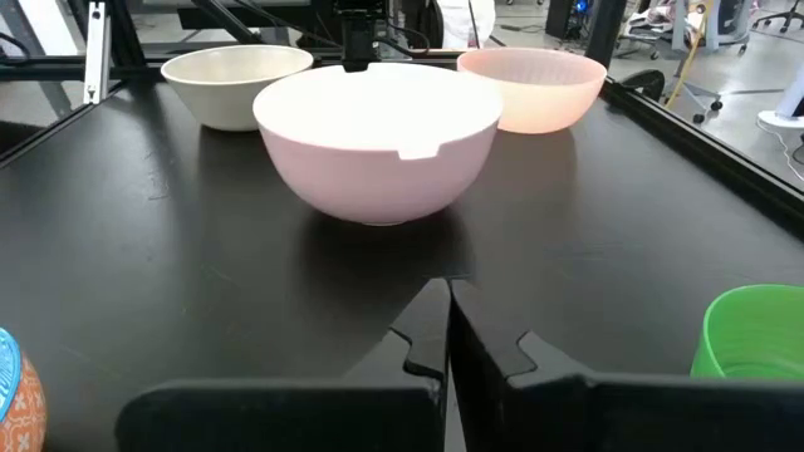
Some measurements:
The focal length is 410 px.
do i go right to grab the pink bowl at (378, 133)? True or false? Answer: False.
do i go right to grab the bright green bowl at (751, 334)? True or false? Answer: True.
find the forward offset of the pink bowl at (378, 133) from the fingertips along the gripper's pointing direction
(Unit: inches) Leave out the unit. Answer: 11.9
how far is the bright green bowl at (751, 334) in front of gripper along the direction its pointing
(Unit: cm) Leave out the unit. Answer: 8.1
